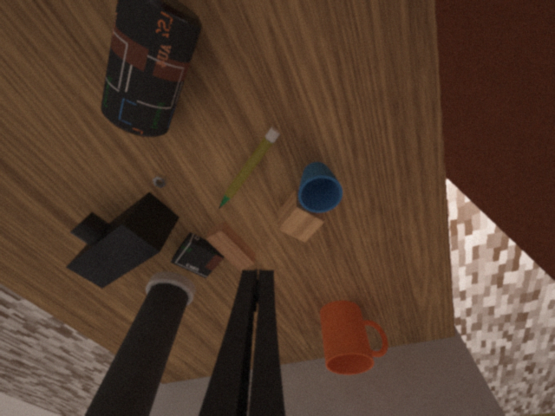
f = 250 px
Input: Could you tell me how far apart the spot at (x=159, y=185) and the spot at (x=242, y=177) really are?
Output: around 0.122 metres
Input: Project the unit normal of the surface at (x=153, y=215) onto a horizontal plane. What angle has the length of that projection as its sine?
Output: around 90 degrees
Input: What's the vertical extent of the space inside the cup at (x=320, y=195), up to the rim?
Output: around 0.051 metres
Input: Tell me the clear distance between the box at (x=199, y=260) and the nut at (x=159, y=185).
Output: around 0.091 metres
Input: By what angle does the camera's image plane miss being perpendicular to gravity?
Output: around 36 degrees
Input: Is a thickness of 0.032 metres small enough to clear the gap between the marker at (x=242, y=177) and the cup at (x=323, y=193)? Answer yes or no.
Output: yes
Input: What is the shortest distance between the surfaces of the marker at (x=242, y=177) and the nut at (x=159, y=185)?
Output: around 0.079 metres
